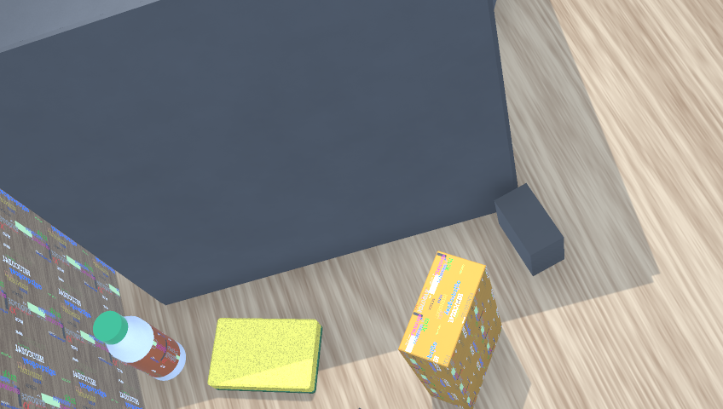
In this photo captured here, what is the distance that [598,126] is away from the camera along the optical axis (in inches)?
35.00

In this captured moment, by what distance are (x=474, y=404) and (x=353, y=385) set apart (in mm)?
125

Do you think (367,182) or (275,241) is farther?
(275,241)

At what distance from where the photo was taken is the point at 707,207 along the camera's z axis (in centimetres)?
82.2

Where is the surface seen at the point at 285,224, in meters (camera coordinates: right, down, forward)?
(-0.076, 0.020, 0.804)

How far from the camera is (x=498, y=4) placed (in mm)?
990

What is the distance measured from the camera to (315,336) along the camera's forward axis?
83.6 cm

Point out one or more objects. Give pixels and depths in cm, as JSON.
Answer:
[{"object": "box", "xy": [453, 330], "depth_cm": 64.7}, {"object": "bottle", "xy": [140, 345], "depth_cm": 79.8}, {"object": "sponge", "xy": [266, 355], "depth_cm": 83.7}, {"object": "block", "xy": [529, 229], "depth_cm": 79.4}]

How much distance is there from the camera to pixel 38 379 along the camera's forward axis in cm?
120.6

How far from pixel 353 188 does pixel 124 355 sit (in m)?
0.28

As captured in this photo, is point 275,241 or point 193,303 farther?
point 193,303

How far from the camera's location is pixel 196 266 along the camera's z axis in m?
0.85

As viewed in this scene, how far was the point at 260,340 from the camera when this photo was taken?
84.6 centimetres

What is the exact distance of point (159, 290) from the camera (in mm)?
882

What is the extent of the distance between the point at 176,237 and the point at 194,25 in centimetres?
29.8

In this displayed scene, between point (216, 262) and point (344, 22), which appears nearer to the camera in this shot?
point (344, 22)

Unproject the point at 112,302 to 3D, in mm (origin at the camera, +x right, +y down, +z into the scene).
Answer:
(-491, 192, 1595)

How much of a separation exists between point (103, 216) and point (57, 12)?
0.24 m
